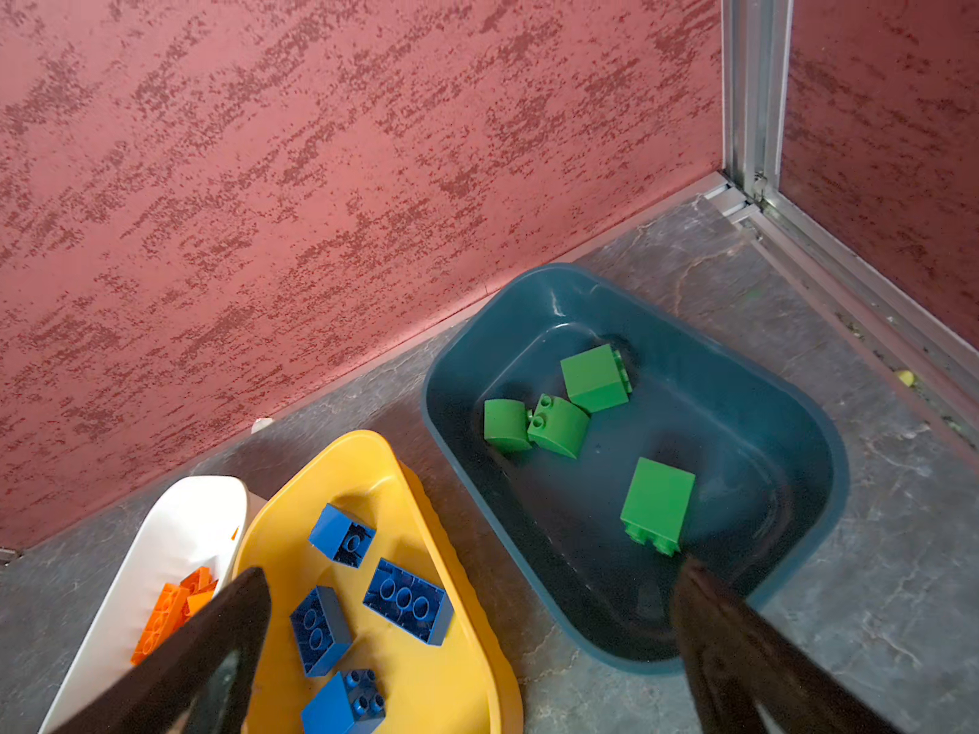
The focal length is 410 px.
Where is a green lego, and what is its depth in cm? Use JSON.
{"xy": [556, 430], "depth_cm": 30.0}
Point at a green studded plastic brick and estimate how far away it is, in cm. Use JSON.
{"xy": [658, 491], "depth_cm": 24.3}
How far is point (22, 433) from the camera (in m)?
0.501
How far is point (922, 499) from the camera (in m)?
0.214
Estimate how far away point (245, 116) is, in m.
0.306
